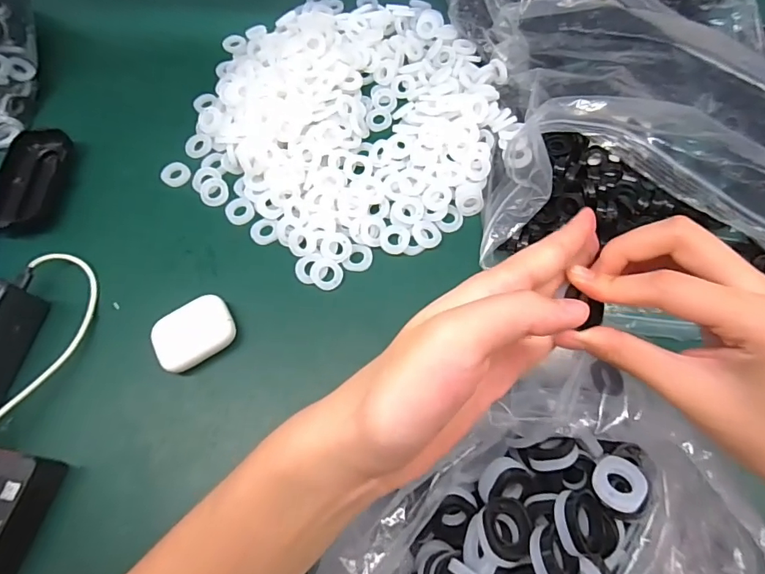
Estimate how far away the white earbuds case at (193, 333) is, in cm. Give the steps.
Edges: (155, 356), (230, 312)
Real size ~ 6.8 cm
Size in the image = sqrt((230 - 155)**2 + (356 - 312)**2) = 87 px
Focal length ~ 480 px
Distance from the camera = focal length * real size / size in the image = 480 * 6.8 / 87 = 37.5 cm
